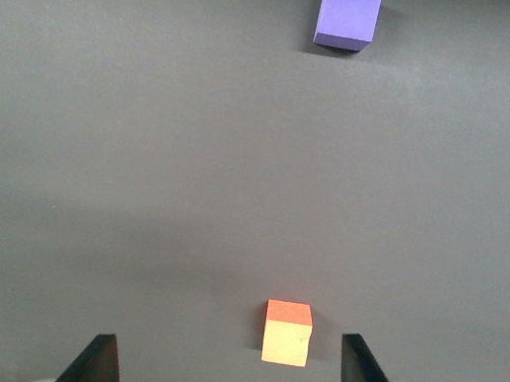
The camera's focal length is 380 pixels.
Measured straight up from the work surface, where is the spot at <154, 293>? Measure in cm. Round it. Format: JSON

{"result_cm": 0}

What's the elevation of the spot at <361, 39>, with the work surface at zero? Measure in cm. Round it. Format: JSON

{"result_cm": 5}

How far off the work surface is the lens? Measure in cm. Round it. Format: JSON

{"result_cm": 52}

